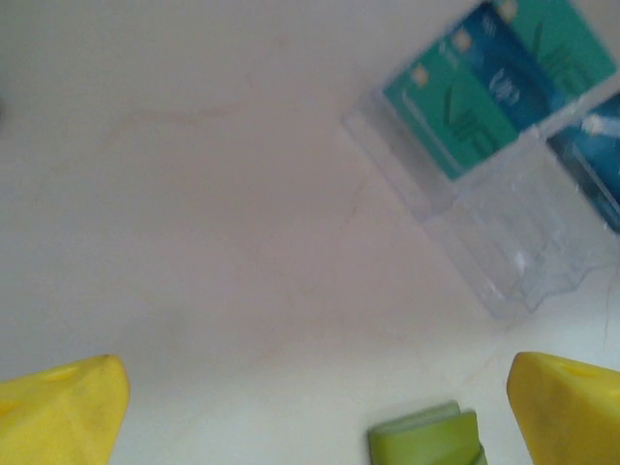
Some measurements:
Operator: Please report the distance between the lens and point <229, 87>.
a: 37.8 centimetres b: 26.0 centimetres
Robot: b
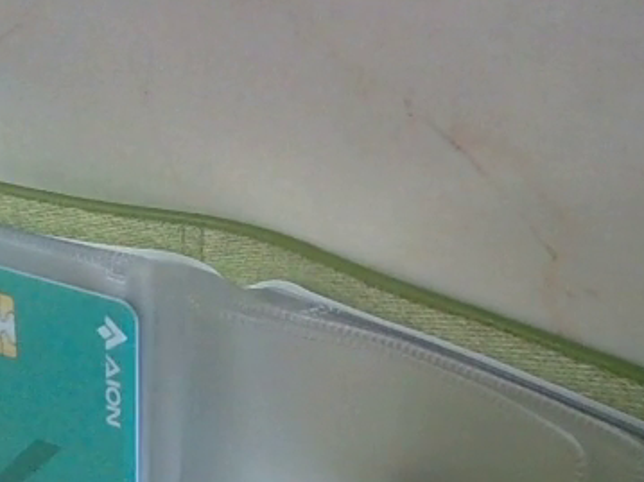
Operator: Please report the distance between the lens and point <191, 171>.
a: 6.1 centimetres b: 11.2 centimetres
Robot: b
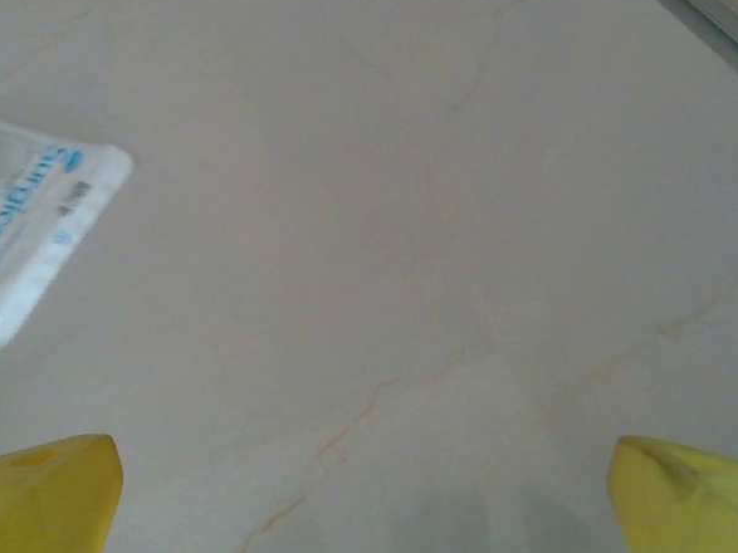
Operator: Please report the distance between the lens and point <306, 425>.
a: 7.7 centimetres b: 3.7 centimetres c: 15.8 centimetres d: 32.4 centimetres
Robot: c
